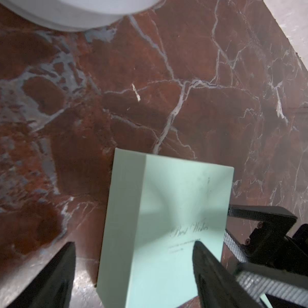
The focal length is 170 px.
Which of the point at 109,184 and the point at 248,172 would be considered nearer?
the point at 109,184

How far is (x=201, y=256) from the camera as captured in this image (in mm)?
86

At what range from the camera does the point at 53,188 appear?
0.09 meters

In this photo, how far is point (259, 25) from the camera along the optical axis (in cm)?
23.2

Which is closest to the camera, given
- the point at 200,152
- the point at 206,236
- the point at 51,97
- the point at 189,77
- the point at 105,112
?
the point at 51,97

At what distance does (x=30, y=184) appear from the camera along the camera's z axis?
0.277ft

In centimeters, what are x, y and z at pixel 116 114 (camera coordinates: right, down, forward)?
(-2.6, -2.5, 11.4)

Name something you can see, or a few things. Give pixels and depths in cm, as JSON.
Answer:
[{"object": "box", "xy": [176, 192], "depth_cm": 10.5}]

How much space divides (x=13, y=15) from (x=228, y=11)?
0.20m

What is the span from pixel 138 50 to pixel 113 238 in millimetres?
118

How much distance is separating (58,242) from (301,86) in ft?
1.54

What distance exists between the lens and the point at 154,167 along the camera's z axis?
92 mm

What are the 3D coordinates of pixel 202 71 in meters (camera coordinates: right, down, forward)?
(0.045, -0.073, 0.169)

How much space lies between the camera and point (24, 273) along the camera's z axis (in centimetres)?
8.6

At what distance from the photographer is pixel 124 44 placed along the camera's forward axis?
0.371 ft

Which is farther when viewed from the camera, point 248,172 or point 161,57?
point 248,172

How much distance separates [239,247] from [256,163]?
0.434 feet

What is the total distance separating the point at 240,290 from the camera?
2.62 inches
